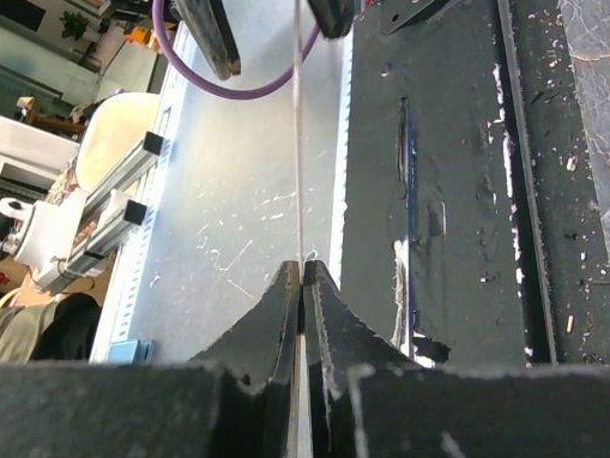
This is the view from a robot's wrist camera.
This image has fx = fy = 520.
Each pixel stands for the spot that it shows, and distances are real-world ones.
Give me the direct distance from pixel (282, 182) to pixel (318, 88).
8.3 centimeters
How far into the scene is pixel (489, 348), counting from the camera?
22.2 centimeters
I'm trying to tell which is farther from the camera, pixel (531, 176) or pixel (212, 140).
pixel (212, 140)
In terms of distance to the camera, which is greater: pixel (529, 228) or pixel (318, 88)?
pixel (318, 88)
Distance of pixel (138, 354) from the lens?
52.4 centimeters
